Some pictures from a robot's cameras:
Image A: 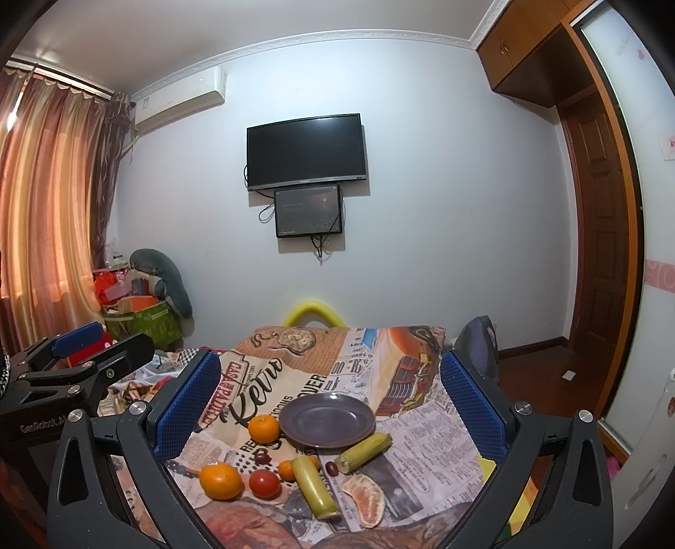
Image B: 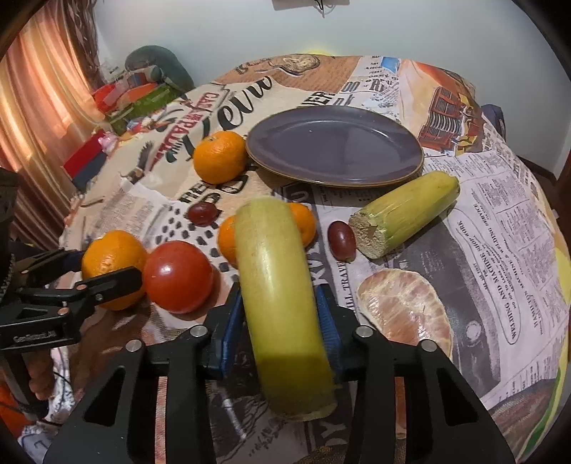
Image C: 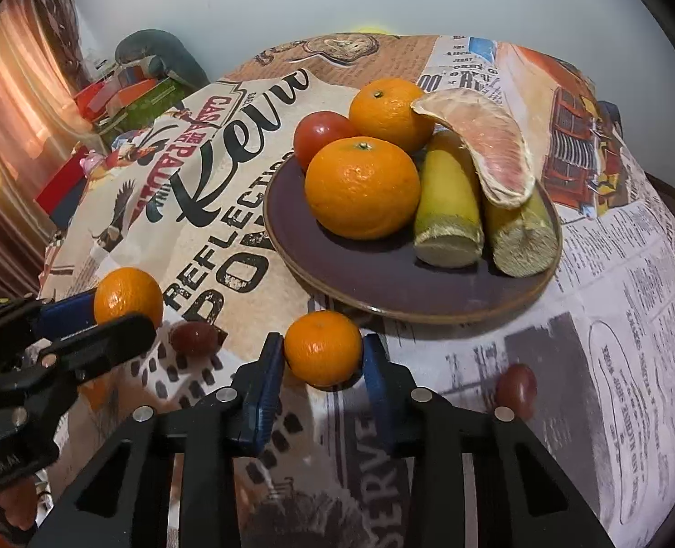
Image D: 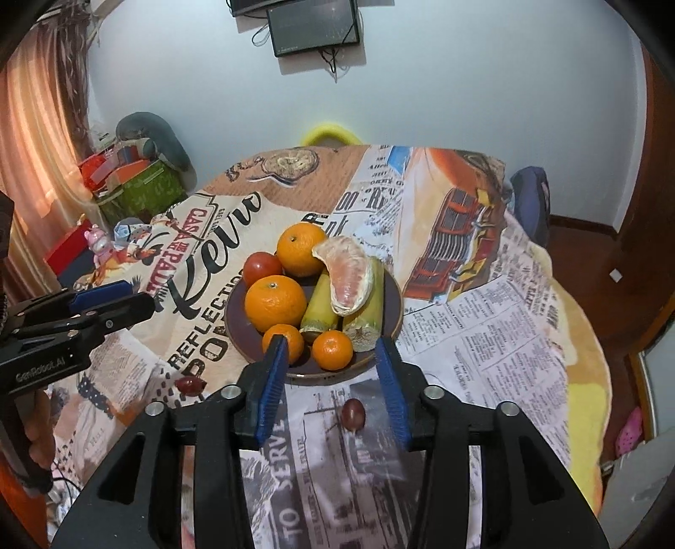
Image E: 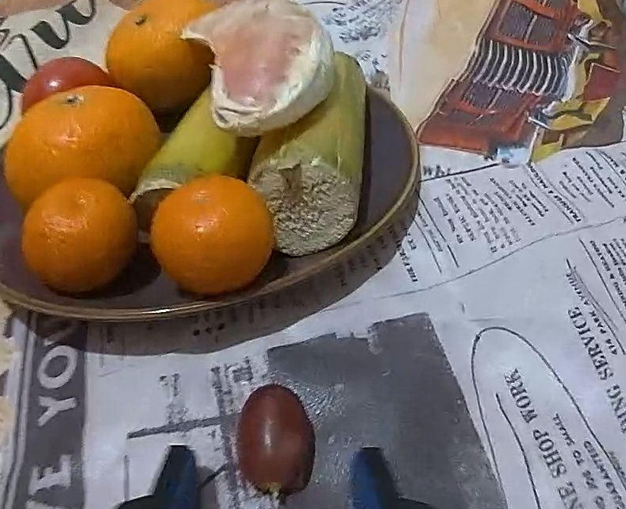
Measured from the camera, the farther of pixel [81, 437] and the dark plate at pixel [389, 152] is the dark plate at pixel [389, 152].
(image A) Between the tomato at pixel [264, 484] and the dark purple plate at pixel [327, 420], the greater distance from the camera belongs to the dark purple plate.
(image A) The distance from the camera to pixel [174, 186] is five feet.
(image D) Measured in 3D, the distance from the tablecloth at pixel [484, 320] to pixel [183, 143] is six feet.
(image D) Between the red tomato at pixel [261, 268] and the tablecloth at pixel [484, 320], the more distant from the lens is the red tomato.
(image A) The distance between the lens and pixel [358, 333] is three feet.
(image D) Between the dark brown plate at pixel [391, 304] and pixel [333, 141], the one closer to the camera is the dark brown plate at pixel [391, 304].
